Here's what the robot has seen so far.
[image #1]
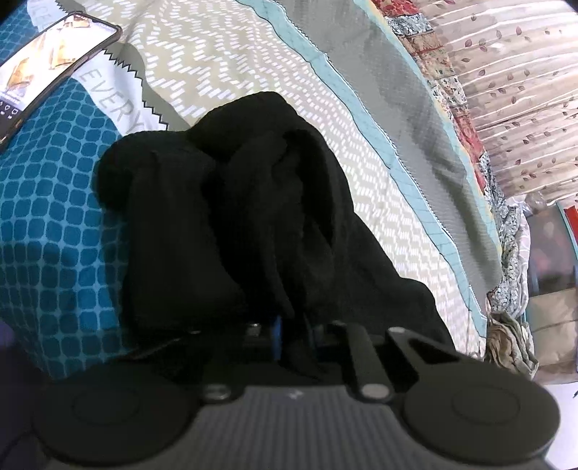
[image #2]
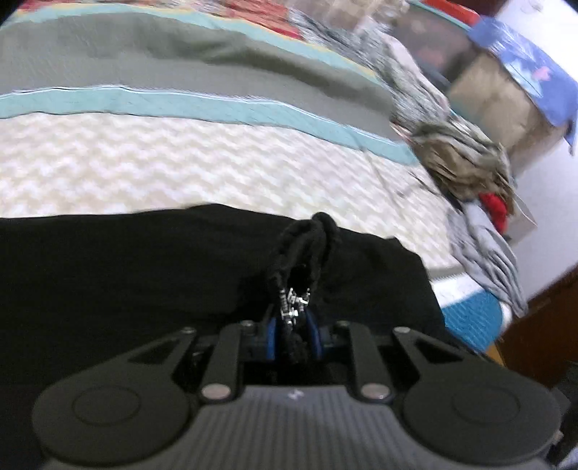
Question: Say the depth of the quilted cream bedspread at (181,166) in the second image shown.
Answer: ~28.3 cm

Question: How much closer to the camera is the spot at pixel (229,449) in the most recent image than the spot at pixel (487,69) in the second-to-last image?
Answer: 77.0 cm

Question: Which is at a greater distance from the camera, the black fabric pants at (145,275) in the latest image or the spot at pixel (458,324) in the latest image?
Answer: the spot at pixel (458,324) in the latest image

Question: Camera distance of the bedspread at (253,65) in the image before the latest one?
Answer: ~25.2 cm

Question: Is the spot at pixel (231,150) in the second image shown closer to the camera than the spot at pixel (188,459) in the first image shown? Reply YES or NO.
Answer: NO

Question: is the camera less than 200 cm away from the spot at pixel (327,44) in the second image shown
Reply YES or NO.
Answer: YES

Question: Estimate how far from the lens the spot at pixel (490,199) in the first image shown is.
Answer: ~81.9 cm

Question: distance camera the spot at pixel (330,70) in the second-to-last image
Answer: ~38.8 cm

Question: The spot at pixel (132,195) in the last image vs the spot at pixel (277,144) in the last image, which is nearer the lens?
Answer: the spot at pixel (132,195) in the last image

